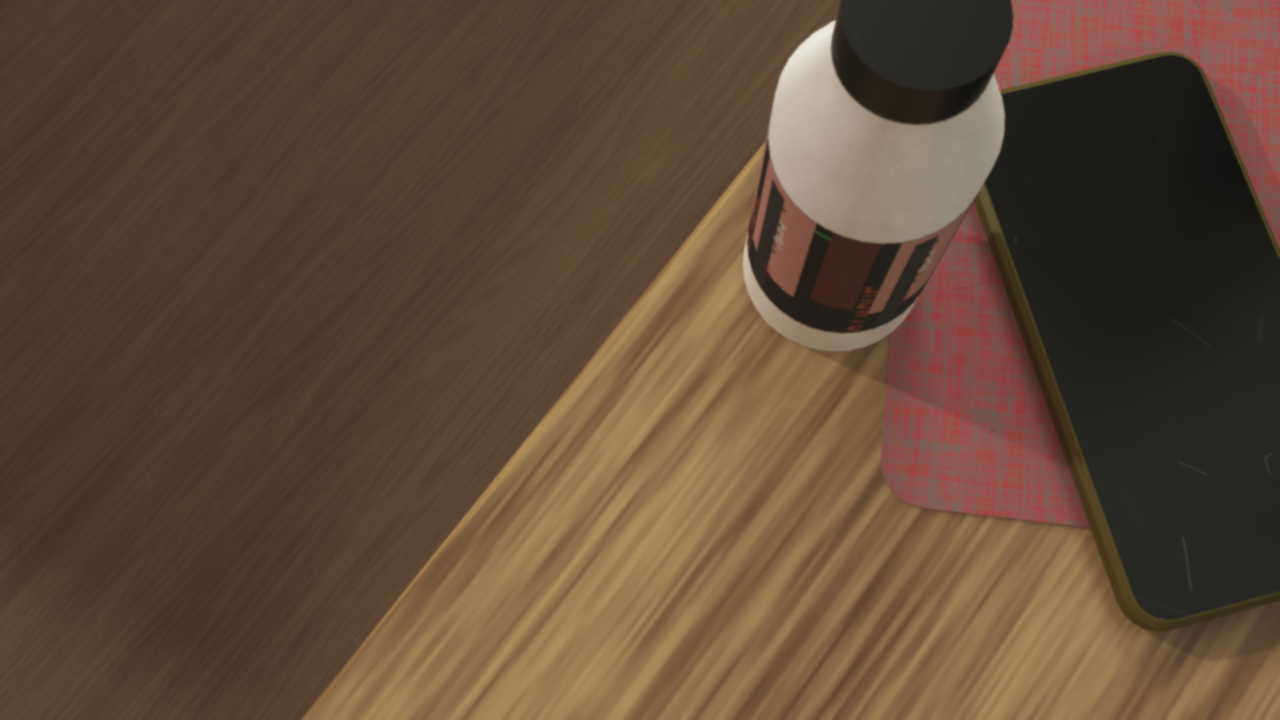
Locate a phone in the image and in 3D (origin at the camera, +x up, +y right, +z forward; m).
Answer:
[1149,327], at (0.008, 0.127, 0.347)

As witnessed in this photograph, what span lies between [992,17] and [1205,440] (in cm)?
14.6

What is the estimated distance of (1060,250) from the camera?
1.158ft

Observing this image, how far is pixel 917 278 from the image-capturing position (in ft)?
1.029

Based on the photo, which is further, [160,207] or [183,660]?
[160,207]

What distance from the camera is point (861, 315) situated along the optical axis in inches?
12.86

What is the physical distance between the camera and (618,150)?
1.101 m

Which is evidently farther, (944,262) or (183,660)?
(183,660)

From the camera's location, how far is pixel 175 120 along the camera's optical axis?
1109 mm

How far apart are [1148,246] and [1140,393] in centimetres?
3.9

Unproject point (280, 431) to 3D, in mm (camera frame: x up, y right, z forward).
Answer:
(-53, -267, 1034)

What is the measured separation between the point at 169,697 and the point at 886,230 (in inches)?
33.04

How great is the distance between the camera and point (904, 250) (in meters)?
0.288

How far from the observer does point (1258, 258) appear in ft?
1.156

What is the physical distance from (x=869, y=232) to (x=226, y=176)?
0.904m

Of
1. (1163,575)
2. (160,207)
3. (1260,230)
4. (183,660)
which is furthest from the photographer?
(160,207)

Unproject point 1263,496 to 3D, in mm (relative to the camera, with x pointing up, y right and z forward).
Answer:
(-33, 150, 334)

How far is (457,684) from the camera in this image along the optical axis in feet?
1.083
